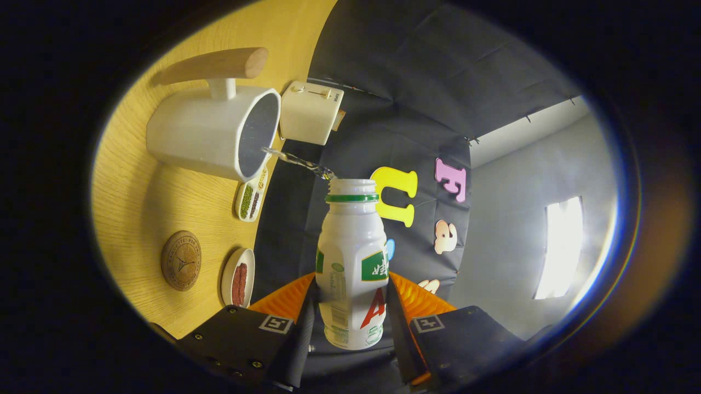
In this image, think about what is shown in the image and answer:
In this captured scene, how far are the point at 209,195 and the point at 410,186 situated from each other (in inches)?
39.79

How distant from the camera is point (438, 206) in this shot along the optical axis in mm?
1114

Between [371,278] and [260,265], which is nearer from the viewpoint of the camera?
[371,278]

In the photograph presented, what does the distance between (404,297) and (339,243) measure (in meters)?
0.060

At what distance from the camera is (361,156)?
959 millimetres

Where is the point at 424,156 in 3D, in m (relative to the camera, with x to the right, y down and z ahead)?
(0.489, -0.383, 1.166)

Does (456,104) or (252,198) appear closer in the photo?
(252,198)

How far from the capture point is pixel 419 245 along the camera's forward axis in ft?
3.278

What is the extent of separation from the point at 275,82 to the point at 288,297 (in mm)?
519

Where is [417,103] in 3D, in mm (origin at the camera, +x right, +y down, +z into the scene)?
(501, -935, 1172)

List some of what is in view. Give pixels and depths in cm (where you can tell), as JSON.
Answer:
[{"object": "reddish strip", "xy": [239, 278], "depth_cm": 33.0}, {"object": "white bottle", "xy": [352, 257], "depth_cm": 10.5}, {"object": "round cork coaster", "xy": [182, 260]}, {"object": "wooden handle", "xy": [219, 65]}, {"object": "white cup", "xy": [211, 134], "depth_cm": 7.0}, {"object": "cream box-shaped appliance", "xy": [309, 111], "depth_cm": 43.2}]

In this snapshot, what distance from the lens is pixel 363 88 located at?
106.5 centimetres

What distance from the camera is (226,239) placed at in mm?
309

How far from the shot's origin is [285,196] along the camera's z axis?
0.765 m

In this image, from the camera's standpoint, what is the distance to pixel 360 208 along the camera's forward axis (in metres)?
0.114

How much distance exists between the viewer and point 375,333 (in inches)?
4.66

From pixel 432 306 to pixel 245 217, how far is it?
1.483 ft
